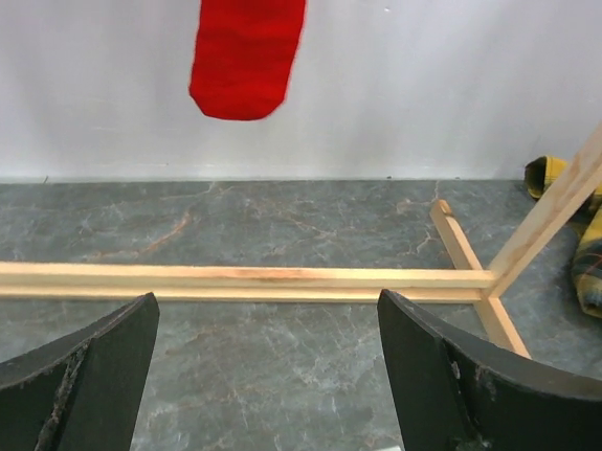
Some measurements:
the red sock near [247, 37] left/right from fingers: 1.5 centimeters left.
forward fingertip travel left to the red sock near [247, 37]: 19.8 centimeters.
